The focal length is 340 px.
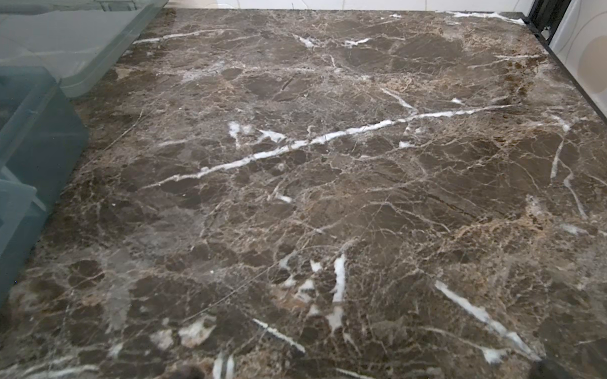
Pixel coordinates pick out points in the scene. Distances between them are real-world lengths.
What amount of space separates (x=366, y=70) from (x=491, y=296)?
0.207 meters

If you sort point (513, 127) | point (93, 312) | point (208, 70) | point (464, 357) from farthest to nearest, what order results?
point (208, 70)
point (513, 127)
point (93, 312)
point (464, 357)

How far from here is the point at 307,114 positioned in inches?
10.48

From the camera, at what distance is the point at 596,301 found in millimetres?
160

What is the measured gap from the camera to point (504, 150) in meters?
0.230

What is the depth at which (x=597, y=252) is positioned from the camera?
0.176 m

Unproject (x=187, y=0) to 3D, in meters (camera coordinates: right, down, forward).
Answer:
(-0.125, -0.198, 0.411)

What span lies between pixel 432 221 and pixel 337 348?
0.091m

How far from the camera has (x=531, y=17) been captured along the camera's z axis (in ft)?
1.261

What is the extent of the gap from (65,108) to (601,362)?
0.325 m

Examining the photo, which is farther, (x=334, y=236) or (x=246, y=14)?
(x=246, y=14)

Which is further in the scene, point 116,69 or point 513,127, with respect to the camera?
point 116,69

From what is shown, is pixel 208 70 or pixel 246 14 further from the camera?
pixel 246 14

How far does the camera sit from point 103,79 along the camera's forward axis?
304mm

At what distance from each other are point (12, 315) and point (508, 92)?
354mm

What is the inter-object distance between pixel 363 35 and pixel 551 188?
222 millimetres

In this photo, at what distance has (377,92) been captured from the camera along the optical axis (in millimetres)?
280

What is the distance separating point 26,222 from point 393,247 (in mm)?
193

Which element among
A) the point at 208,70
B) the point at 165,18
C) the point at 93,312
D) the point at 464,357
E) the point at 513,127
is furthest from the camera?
the point at 165,18

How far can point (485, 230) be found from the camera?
19.2 cm

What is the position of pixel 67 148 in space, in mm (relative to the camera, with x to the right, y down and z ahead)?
(-140, -23, 237)

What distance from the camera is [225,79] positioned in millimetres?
299

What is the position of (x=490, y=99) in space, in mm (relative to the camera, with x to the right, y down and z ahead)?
(161, -72, 266)
